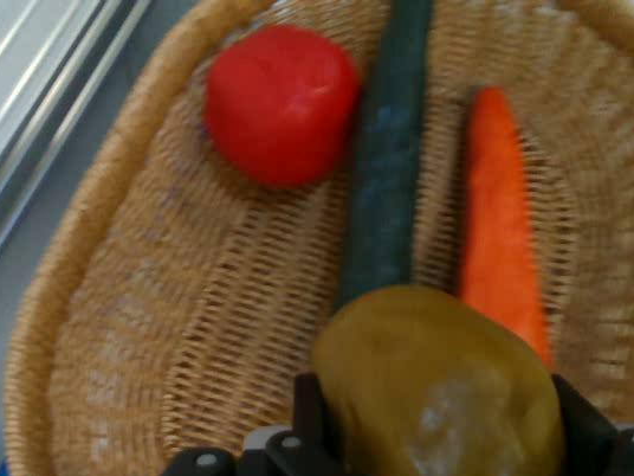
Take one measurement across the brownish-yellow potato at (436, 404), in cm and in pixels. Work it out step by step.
Real size: about 4.9 cm
Endpoints: (334, 414), (556, 394)
Size in the image = sqrt((556 - 334)^2 + (414 - 394)^2) = 223 px
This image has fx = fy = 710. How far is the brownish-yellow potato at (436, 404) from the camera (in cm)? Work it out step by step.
Depth = focal length * real size / size in the image = 710 * 4.9 / 223 = 15.6 cm
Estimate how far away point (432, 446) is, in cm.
14.2
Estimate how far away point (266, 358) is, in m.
0.361
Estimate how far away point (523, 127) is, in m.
0.390
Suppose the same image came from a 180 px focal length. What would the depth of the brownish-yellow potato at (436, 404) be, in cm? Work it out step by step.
Depth = focal length * real size / size in the image = 180 * 4.9 / 223 = 4.0 cm
